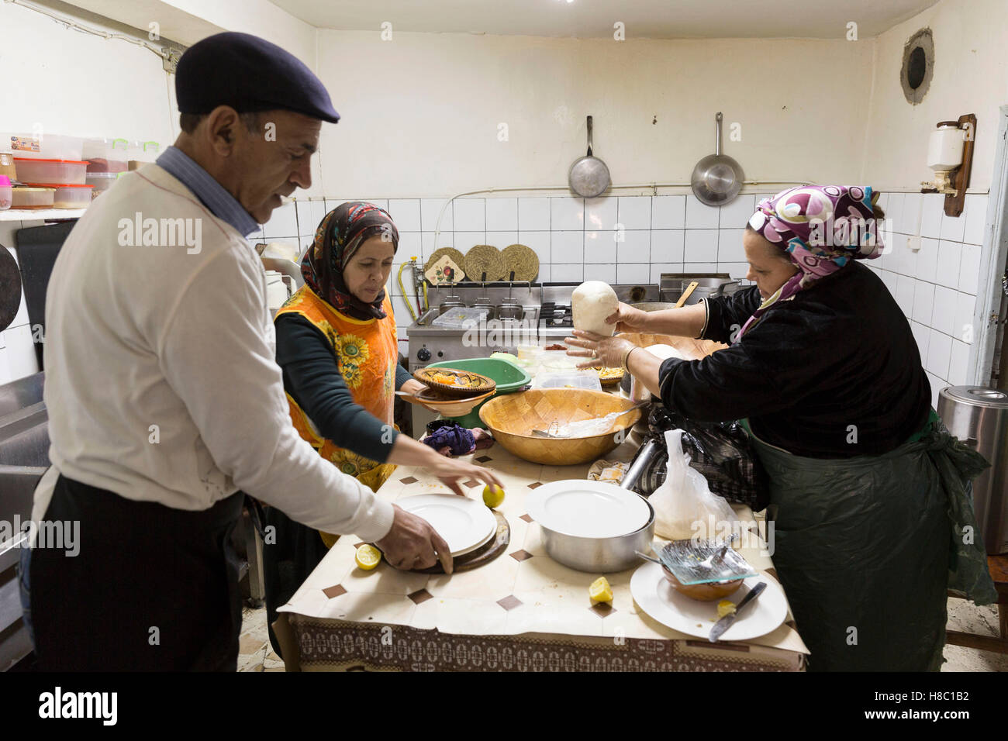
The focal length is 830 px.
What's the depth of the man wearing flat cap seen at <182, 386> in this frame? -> about 130.5 centimeters
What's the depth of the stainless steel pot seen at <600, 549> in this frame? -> about 168.0 centimeters
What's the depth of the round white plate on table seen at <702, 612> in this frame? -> about 155.4 centimeters
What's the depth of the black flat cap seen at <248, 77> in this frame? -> about 129.2 centimeters
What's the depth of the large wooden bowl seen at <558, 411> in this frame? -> about 255.0 centimeters
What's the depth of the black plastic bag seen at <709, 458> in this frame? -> about 200.0 centimeters
